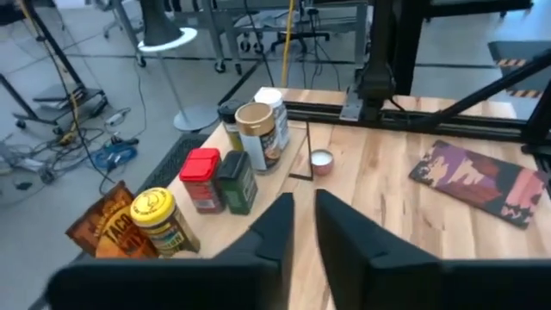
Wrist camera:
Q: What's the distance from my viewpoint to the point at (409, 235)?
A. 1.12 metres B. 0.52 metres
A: B. 0.52 metres
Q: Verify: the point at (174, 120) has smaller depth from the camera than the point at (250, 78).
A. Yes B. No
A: A. Yes
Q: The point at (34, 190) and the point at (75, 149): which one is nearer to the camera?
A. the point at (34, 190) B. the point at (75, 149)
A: A. the point at (34, 190)
